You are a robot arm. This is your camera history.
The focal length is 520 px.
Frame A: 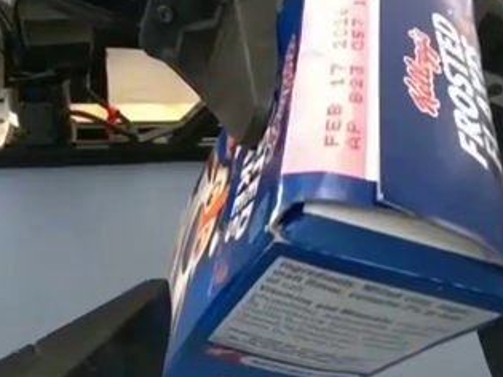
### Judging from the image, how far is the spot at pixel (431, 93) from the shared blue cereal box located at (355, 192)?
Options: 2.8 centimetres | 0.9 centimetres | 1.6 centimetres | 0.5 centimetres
2.8 centimetres

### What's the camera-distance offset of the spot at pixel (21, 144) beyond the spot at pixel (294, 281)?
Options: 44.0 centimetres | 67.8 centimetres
44.0 centimetres

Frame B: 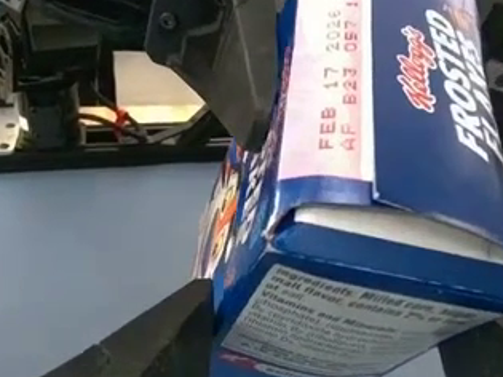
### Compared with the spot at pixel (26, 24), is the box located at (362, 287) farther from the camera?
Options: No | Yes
No

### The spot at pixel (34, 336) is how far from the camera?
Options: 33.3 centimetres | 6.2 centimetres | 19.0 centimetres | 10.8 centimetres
33.3 centimetres

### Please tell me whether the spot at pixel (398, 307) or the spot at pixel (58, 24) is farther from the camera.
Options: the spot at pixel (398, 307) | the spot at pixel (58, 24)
the spot at pixel (58, 24)

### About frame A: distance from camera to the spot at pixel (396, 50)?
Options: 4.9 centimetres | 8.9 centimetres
8.9 centimetres

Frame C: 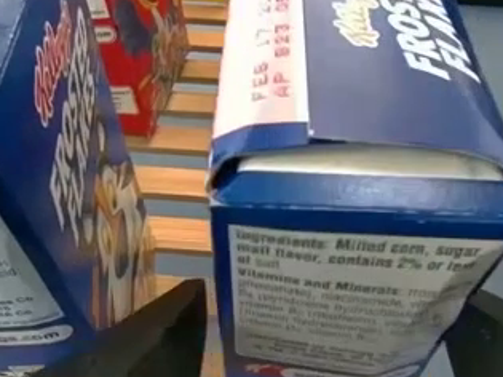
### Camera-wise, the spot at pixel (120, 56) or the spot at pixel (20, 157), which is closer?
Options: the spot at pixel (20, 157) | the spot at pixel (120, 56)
the spot at pixel (20, 157)

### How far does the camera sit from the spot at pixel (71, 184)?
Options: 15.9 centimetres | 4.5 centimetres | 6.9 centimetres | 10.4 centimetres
10.4 centimetres

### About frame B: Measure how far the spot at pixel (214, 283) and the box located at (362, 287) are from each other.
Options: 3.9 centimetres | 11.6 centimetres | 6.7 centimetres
3.9 centimetres

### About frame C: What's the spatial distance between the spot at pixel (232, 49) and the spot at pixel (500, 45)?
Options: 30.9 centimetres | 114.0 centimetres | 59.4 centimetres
59.4 centimetres

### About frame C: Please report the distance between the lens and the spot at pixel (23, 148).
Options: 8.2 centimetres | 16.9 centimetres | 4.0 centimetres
8.2 centimetres

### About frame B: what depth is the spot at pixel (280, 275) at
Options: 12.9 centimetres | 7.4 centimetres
7.4 centimetres

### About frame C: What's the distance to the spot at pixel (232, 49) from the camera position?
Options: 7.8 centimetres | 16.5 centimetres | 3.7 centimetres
7.8 centimetres

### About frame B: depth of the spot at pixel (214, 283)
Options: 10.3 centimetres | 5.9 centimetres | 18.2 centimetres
10.3 centimetres

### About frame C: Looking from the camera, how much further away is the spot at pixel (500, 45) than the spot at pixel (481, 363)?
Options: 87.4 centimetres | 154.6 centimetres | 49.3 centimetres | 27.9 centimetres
49.3 centimetres

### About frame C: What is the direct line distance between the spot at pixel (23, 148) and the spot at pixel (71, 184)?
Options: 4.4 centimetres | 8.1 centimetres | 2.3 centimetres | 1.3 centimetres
2.3 centimetres

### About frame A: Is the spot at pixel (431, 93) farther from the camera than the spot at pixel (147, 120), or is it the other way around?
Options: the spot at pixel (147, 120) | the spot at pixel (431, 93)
the spot at pixel (147, 120)

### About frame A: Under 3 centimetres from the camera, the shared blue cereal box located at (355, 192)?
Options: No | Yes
No

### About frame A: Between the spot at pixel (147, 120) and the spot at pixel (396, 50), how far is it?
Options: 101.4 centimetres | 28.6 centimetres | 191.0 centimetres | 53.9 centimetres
53.9 centimetres

